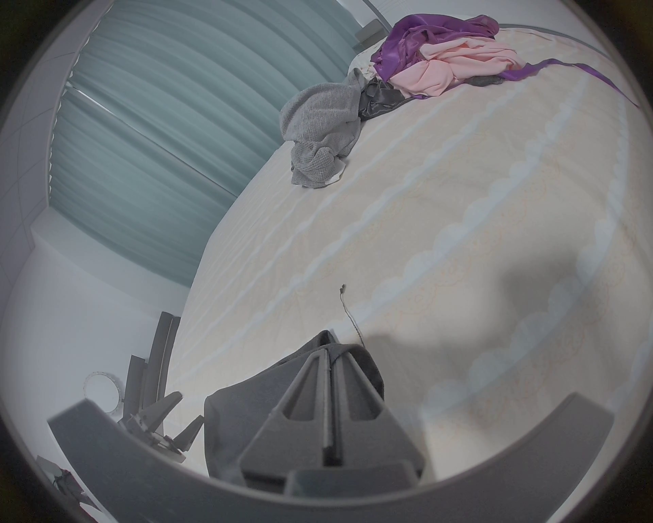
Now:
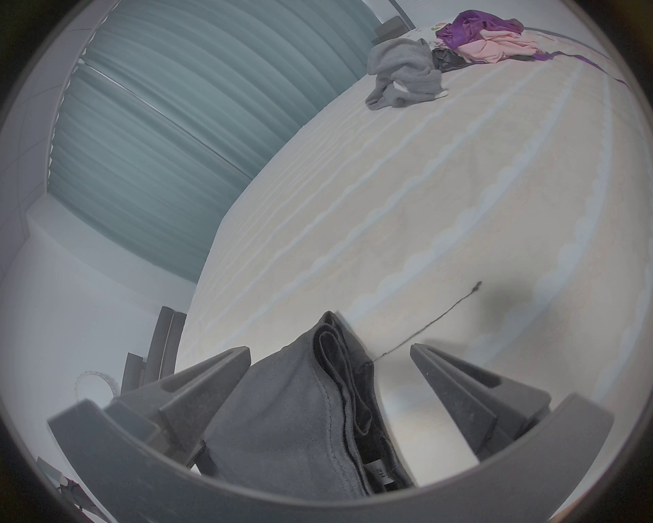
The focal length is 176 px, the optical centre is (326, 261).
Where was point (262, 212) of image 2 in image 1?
[218, 266]
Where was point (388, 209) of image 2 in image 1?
[242, 336]
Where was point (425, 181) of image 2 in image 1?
[258, 325]
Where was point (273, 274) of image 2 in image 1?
[207, 341]
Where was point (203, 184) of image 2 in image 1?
[192, 202]
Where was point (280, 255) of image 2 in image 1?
[211, 327]
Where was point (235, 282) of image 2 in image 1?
[197, 328]
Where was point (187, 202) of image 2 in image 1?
[179, 218]
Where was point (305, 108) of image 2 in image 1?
hidden
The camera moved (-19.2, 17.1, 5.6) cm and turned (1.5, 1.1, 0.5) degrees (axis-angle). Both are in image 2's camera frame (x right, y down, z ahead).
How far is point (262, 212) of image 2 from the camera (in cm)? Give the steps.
In image 1: (218, 266)
Lens distortion: too large to triangulate
Estimated depth ≈ 47.3 cm
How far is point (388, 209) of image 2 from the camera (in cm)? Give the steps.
In image 1: (242, 336)
Lens distortion: too large to triangulate
Estimated depth ≈ 17.3 cm
